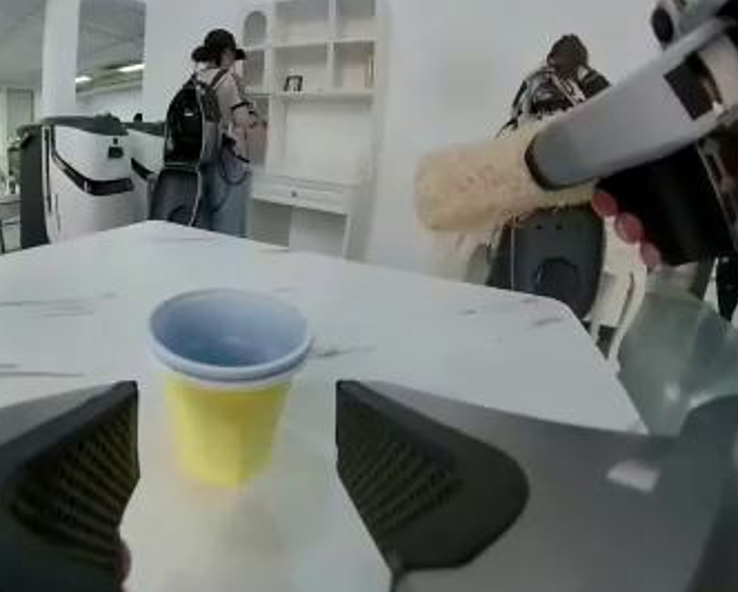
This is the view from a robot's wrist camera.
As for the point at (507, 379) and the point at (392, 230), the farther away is the point at (392, 230).
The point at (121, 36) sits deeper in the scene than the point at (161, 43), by sixty-nine centimetres.
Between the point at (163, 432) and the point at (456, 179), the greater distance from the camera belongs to the point at (163, 432).
